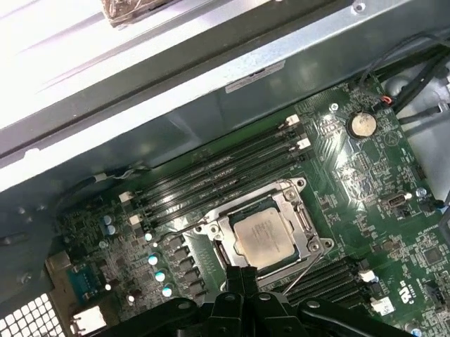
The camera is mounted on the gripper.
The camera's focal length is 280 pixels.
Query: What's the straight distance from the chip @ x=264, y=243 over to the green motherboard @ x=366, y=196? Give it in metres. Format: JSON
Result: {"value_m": 0.094}
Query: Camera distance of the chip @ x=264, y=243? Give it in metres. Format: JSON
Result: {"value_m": 0.226}
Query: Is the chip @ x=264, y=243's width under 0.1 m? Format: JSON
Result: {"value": true}
